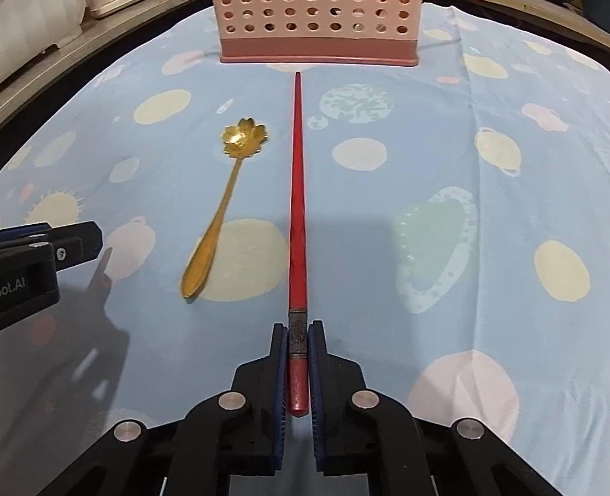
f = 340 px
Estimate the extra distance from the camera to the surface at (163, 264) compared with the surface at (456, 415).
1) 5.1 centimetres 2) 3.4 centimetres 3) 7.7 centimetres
1)
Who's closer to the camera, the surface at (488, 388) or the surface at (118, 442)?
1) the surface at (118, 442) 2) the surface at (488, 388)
1)
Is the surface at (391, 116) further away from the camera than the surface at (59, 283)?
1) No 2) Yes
2)
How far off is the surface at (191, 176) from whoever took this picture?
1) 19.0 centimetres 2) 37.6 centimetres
1)
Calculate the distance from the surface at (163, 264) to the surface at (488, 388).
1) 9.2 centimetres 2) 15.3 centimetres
2)
